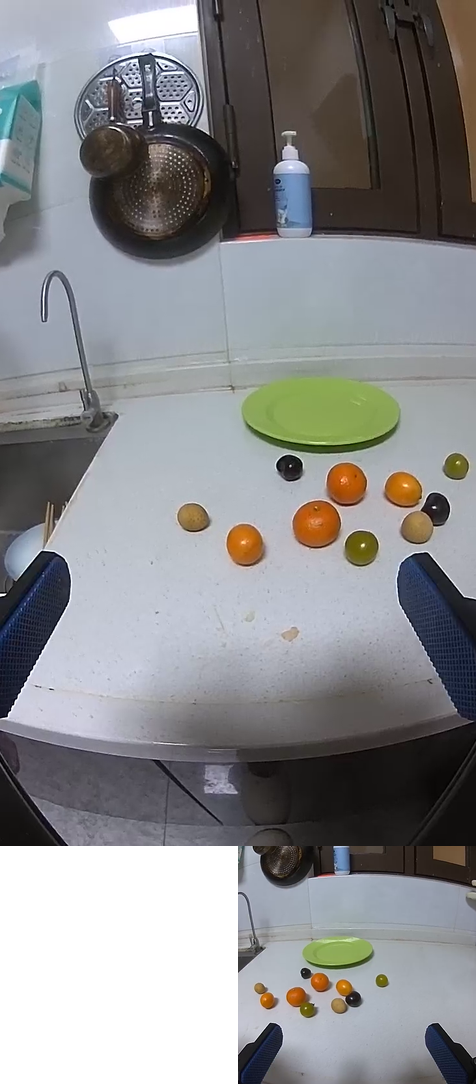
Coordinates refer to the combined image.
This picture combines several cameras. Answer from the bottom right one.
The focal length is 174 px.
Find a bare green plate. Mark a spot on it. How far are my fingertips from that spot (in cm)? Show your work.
Where the fingertips would meet: pixel (355, 1020), depth ≈ 12.9 cm
Bare green plate: pixel (337, 954), depth ≈ 53.6 cm
Ahead = object depth − fingertip depth = 53.6 − 12.9 = 40.7 cm
Right of the fingertips ≈ -5.0 cm
Down from the fingertips ≈ -9.2 cm
Distance = √(ahead² + right² + down²) = √(40.7² + (-5.0)² + (-9.2)²) = 42.0 cm
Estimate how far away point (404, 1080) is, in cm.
19.8
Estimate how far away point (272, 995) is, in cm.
33.3
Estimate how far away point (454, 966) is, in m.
0.470
